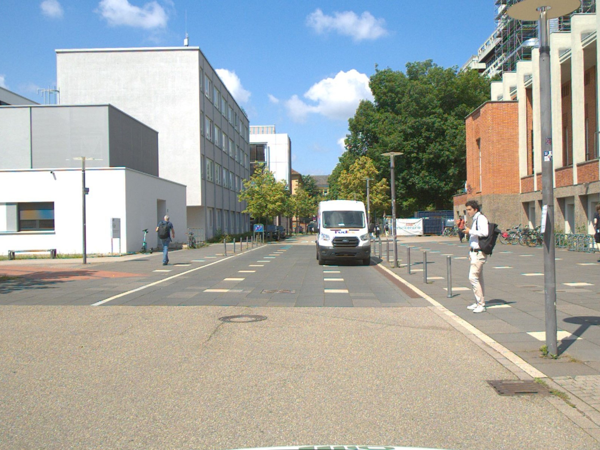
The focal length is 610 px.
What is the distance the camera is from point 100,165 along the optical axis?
34853 millimetres

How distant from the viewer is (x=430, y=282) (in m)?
15.4

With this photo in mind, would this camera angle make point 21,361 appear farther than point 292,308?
No

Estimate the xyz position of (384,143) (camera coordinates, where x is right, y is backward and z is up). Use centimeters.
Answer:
(964, -6921, 888)

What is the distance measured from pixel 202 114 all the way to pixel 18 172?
2269 centimetres

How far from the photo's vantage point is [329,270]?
66.4ft

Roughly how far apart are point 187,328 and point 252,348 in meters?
1.72

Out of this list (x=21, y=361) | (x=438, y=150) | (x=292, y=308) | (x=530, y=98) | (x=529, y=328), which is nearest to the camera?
(x=21, y=361)

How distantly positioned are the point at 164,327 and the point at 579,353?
5.61m

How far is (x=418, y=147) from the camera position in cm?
7029

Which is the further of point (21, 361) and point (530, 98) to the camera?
point (530, 98)

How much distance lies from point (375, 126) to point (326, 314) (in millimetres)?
65295

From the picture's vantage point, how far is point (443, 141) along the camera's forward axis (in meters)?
68.9

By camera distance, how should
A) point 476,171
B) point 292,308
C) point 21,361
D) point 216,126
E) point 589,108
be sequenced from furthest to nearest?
point 216,126 > point 476,171 > point 589,108 > point 292,308 > point 21,361

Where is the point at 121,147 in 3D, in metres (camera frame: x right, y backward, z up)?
(-10.80, -36.87, 4.46)

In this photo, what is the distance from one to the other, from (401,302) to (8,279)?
11679 millimetres

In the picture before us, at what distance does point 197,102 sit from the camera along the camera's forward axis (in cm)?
5177

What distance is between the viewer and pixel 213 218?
191ft

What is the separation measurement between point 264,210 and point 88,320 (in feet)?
136

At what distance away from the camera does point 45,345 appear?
777 centimetres

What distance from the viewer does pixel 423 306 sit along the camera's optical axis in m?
11.2

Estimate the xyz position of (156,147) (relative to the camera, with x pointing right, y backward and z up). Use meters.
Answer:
(-10.59, -44.90, 5.42)

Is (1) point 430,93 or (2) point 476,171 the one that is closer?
(2) point 476,171
